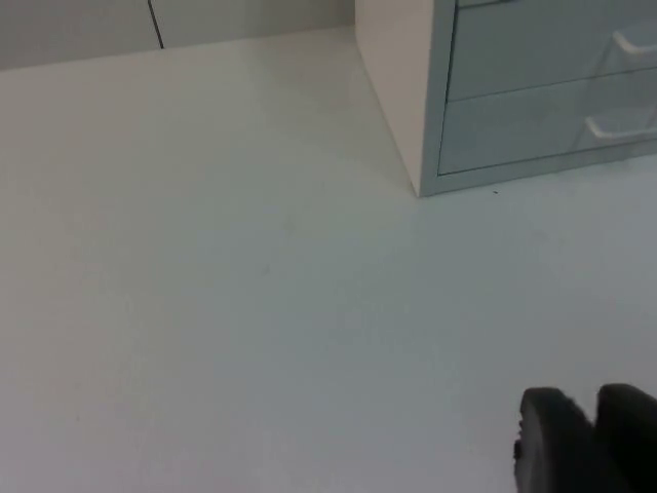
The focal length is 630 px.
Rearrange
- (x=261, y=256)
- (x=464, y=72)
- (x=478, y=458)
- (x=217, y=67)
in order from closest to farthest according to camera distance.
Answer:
(x=478, y=458) < (x=464, y=72) < (x=261, y=256) < (x=217, y=67)

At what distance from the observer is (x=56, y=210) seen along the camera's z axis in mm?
565

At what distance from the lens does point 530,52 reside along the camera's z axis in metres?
0.46

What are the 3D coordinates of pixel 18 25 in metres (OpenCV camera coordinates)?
(-0.337, -0.251, 0.683)

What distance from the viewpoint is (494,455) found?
1.310 ft

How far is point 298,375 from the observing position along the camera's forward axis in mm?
443

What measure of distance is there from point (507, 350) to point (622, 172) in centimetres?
22.6

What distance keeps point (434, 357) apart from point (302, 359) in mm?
94

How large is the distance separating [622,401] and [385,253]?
40.3 cm

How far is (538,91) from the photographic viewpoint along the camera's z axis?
0.49m

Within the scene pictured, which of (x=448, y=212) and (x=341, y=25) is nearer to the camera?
(x=448, y=212)

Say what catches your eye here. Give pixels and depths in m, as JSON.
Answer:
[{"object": "cabinet", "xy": [406, 92], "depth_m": 0.529}, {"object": "grey partition wall", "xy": [83, 25], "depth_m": 0.695}]

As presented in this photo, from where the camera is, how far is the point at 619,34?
462 mm

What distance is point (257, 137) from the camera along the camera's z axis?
620mm

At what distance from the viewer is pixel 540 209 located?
21.19 inches

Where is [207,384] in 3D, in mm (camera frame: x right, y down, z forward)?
(-87, 89, 442)

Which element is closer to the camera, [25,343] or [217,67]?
[25,343]

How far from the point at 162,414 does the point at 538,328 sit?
27.2 centimetres
